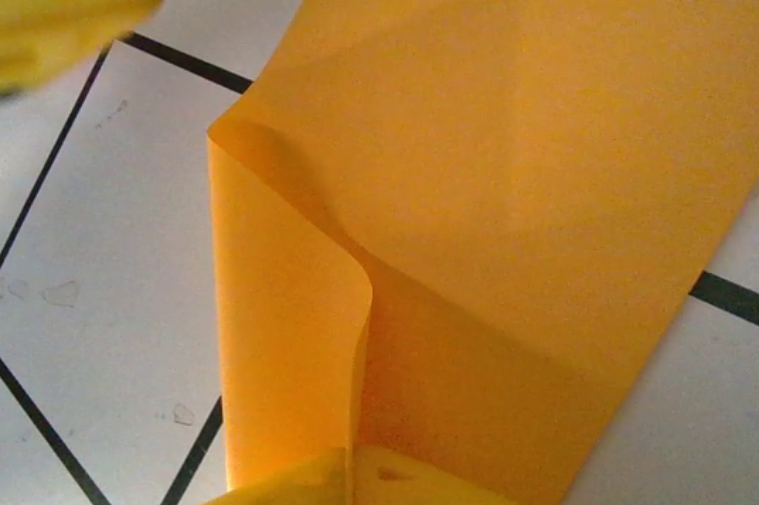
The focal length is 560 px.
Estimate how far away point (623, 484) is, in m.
0.078
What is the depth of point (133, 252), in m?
0.140
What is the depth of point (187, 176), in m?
0.136
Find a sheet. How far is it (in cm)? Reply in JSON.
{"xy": [523, 167], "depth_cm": 9.4}
